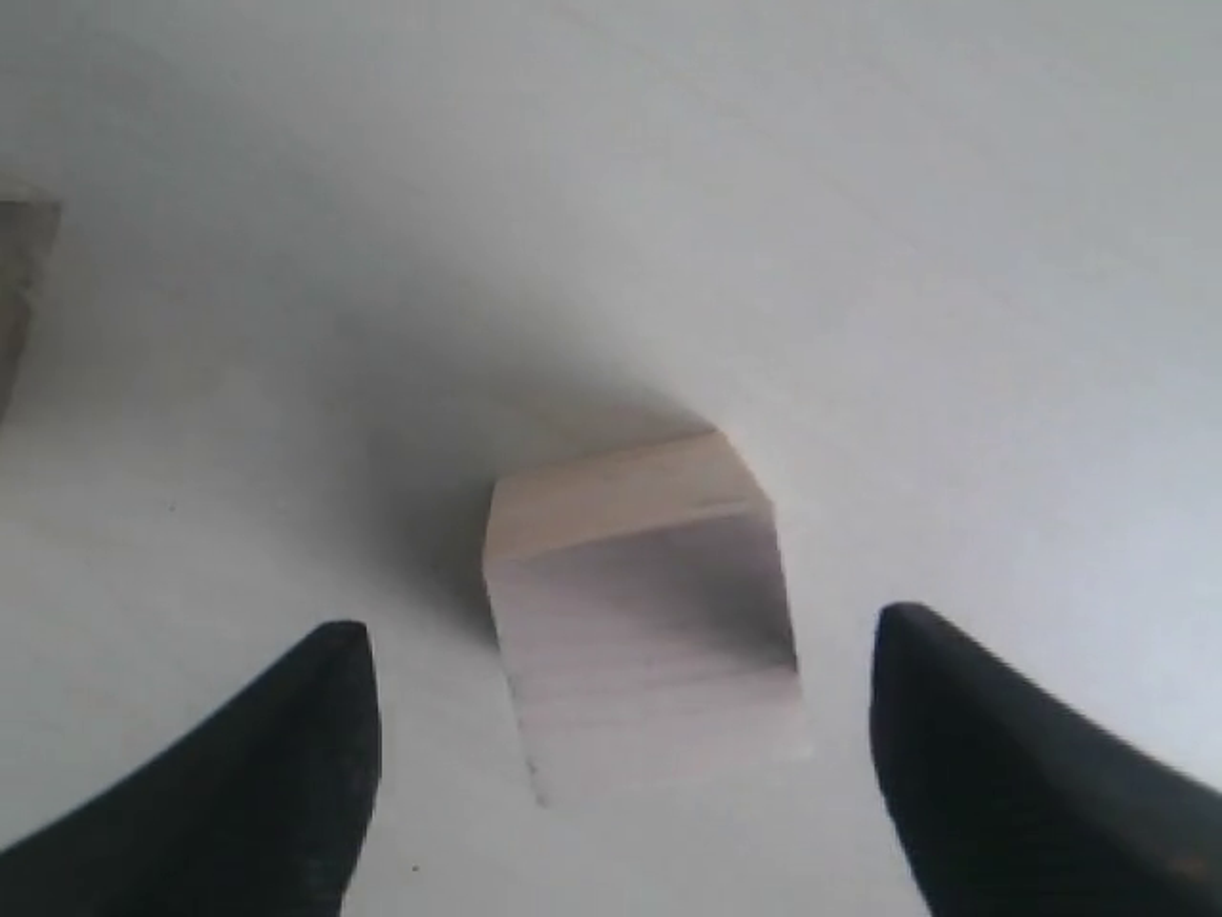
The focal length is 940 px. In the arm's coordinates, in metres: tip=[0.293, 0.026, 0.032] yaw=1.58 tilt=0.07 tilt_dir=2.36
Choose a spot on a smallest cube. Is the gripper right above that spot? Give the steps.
Smallest cube: at (640, 619)
Where the gripper would land: (616, 654)
Error right in the image ≈ 0.003 m
Error up in the image ≈ 0.005 m
Image right, in the arm's axes = (cos(yaw), sin(yaw)) = (cos(1.58), sin(1.58)) = (-0.009, 1.000)
Image up, in the arm's axes = (-sin(yaw), cos(yaw)) = (-1.000, -0.009)
Move = error right × image right + error up × image up = 0.003 × (-0.009, 1.000) + 0.005 × (-1.000, -0.009) = (-0.005, 0.003) m
New position = tip + move = (0.293, 0.026) + (-0.005, 0.003) = (0.288, 0.029) m
Length of the move = √((-0.005)² + 0.003²) = 0.006 m
Lined up (within 0.02 m)? 0.006 < 0.02, so yes
